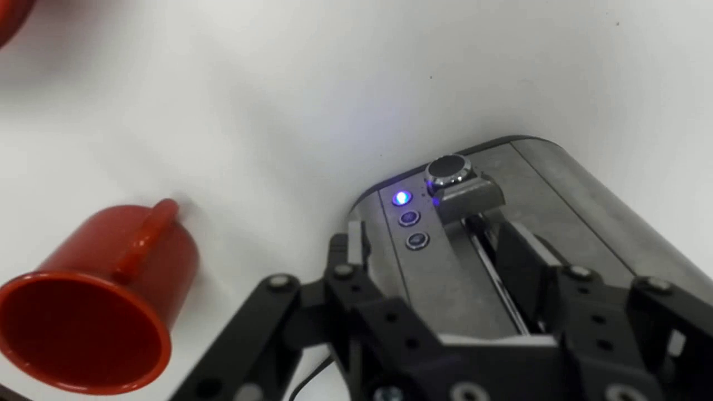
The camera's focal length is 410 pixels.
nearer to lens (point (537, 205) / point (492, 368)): Point (492, 368)
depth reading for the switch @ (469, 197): 18.1 cm
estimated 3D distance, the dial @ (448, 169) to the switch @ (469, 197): 2.9 cm
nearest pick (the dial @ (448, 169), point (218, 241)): The dial @ (448, 169)
